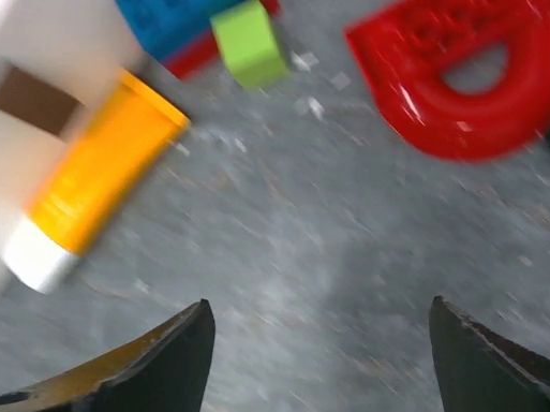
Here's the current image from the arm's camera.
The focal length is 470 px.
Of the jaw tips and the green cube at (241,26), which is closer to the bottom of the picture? the jaw tips
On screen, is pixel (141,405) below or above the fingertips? below
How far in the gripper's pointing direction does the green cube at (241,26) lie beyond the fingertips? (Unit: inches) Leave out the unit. 5.3
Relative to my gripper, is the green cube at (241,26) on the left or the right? left
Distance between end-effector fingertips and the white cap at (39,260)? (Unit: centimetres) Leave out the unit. 17.0
